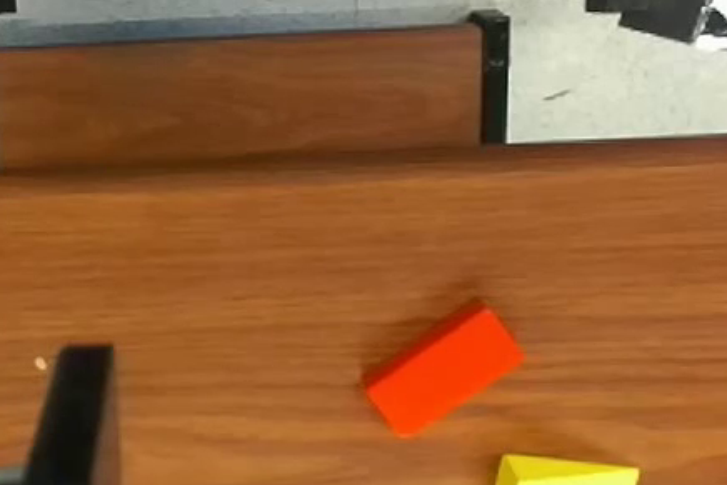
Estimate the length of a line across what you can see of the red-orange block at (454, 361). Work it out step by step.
True size ≈ 6.2 cm
Opposite edges: (380, 413), (504, 327)
Apparent size = √((504 − 380)² + (413 − 327)²) = 151 px
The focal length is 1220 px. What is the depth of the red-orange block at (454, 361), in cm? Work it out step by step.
Depth = focal length × true size ÷ apparent size = 1220 × 6.2 ÷ 151 = 50.1 cm
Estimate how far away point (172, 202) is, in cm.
48.7
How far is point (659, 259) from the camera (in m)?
0.502
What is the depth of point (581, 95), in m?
1.279
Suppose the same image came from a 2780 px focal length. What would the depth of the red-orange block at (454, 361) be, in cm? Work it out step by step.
Depth = focal length × true size ÷ apparent size = 2780 × 6.2 ÷ 151 = 114.1 cm
